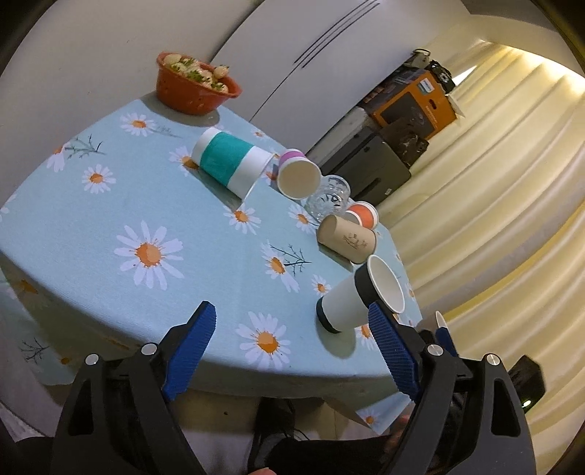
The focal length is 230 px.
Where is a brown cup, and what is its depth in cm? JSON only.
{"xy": [350, 239], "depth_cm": 35.5}
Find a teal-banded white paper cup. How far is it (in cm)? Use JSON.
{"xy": [226, 157], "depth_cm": 24.6}
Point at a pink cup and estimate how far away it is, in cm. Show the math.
Location: (299, 175)
Edges: (281, 193), (309, 160)
Size in the image = sqrt((309 - 281)^2 + (193 - 160)^2) = 43 px
Physical size: about 7.4 cm
Depth = focal length * physical size / size in the image = 230 * 7.4 / 43 = 39.6 cm
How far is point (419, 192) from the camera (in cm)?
122.6
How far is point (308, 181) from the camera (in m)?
0.379
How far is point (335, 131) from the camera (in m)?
1.522
